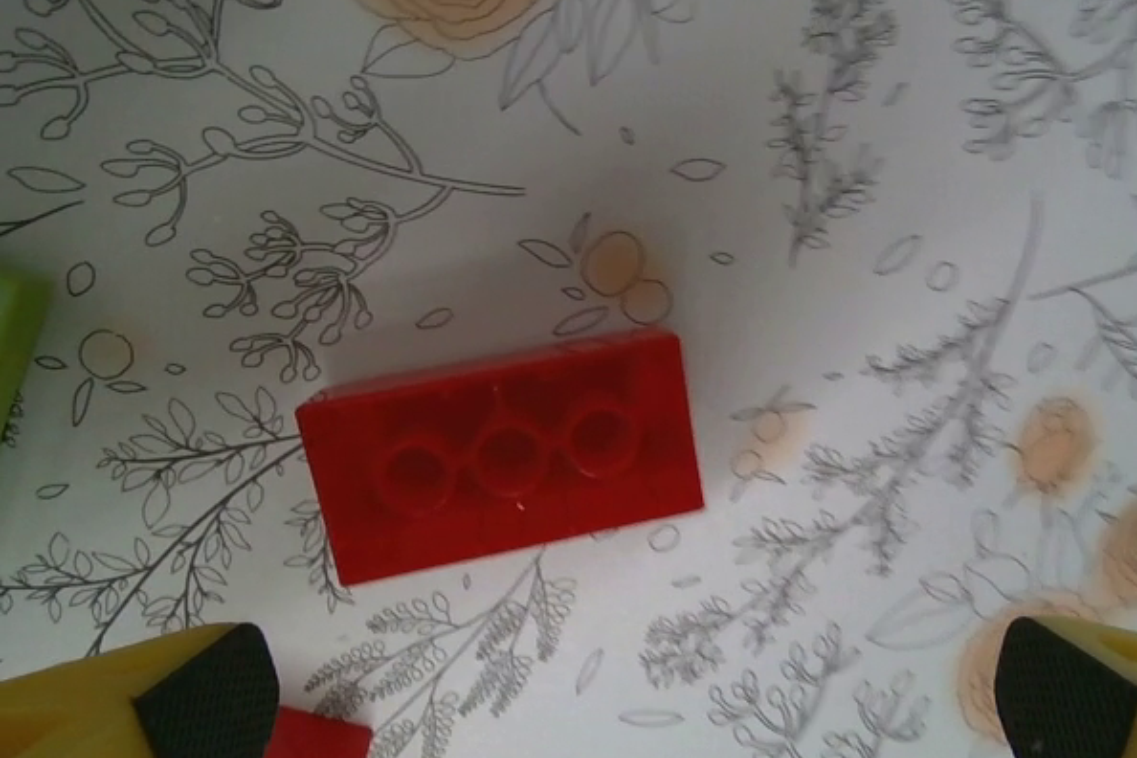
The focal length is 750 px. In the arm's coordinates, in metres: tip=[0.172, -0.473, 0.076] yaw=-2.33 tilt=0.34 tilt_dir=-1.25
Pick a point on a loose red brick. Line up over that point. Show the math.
Loose red brick: at (502, 452)
Where the gripper would land: (595, 547)
Gap right in the image: about -0.015 m
Gap up in the image: about 0.019 m
Image right, in the arm's axes = (cos(yaw), sin(yaw)) = (cos(-2.33), sin(-2.33)) = (-0.688, -0.725)
Image up, in the arm's axes = (-sin(yaw), cos(yaw)) = (0.725, -0.688)
Move = gap right * image right + gap up * image up = -0.015 * (-0.688, -0.725) + 0.019 * (0.725, -0.688) = (0.024, -0.002) m
New position = tip + move = (0.172, -0.473) + (0.024, -0.002) = (0.196, -0.475) m
Distance to move = sqrt(0.024^2 + (-0.002)^2) = 0.024 m
Lined up before the move (within 0.02 m)? 0.024 >= 0.02, so no
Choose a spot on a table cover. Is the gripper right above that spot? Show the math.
Table cover: at (862, 152)
Where the gripper would land: (595, 547)
Gap right in the image: about 0.058 m
Gap up in the image: about 0.070 m
Image right, in the arm's axes = (cos(yaw), sin(yaw)) = (cos(-2.33), sin(-2.33)) = (-0.688, -0.725)
Image up, in the arm's axes = (-sin(yaw), cos(yaw)) = (0.725, -0.688)
Move = gap right * image right + gap up * image up = 0.058 * (-0.688, -0.725) + 0.070 * (0.725, -0.688) = (0.011, -0.090) m
New position = tip + move = (0.172, -0.473) + (0.011, -0.090) = (0.183, -0.563) m
Distance to move = sqrt(0.011^2 + (-0.090)^2) = 0.091 m
Lined up (within 0.02 m)? 0.091 >= 0.02, so no
